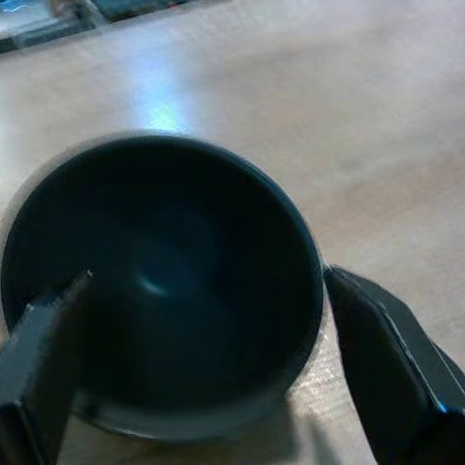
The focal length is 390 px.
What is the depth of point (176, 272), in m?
0.140
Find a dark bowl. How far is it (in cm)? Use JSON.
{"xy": [199, 251], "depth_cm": 13.8}
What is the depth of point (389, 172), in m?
0.212
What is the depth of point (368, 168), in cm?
21.7
